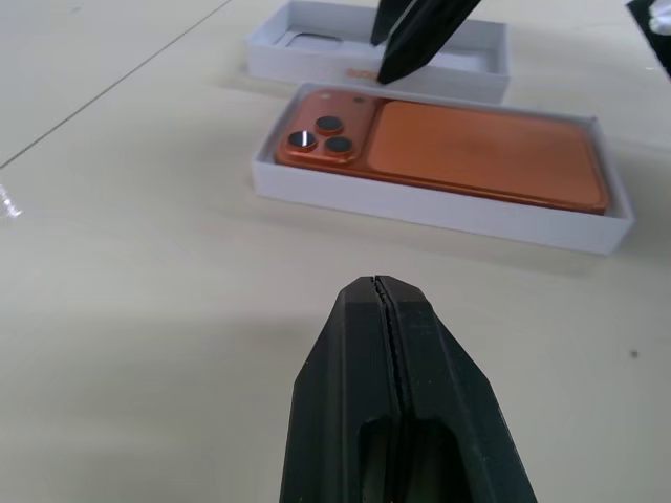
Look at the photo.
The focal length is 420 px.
Which of these two is further from the camera: point (517, 232), point (409, 401)?
(1) point (517, 232)
(2) point (409, 401)
1
Range to point (566, 122)?
(1) 4.6 inches
(2) 2.6 inches
(3) 15.1 inches
(4) 8.4 inches
4
What's the camera's distance to point (27, 135)?
(1) 8.7 inches
(2) 17.8 inches
1
i need the depth for point (426, 406)
(1) 5.0 inches
(2) 2.3 inches
2
If I'm looking through this camera, how far away is point (268, 41)?
(1) 23.8 inches
(2) 5.5 inches
(3) 11.5 inches
3
Find the real distance, not the image one, between point (426, 406) and point (584, 169).
(1) 4.0 inches
(2) 6.8 inches
2
What distance separates point (566, 122) from point (409, 401)?
(1) 5.4 inches
(2) 8.2 inches
2
From this vantage point, how far off is point (584, 169)?
(1) 7.4 inches
(2) 3.5 inches
1
